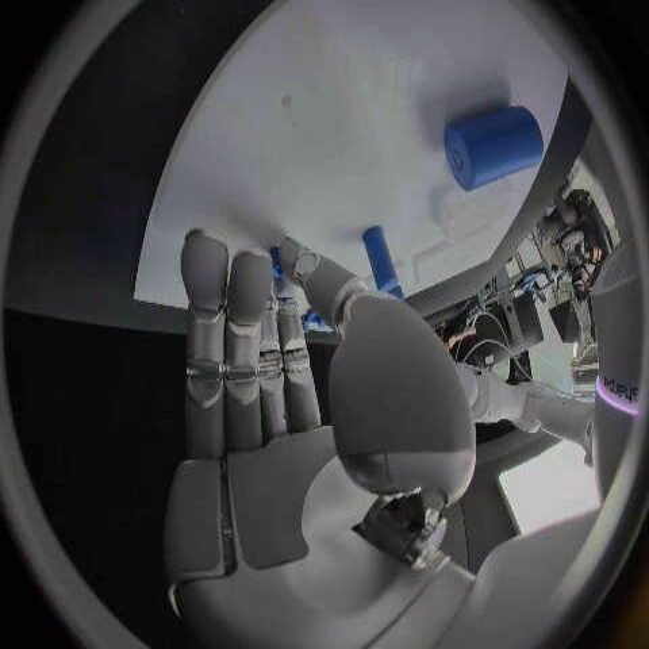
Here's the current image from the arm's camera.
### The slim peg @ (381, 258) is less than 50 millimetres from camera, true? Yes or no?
no

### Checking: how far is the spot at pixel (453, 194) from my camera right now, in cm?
approx. 11.6 centimetres

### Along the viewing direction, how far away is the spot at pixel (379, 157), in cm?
approx. 8.9 centimetres

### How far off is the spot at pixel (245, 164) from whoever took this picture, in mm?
approx. 72 millimetres

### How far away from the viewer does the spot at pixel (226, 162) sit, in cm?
approx. 6.8 centimetres

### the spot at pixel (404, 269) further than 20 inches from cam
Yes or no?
no

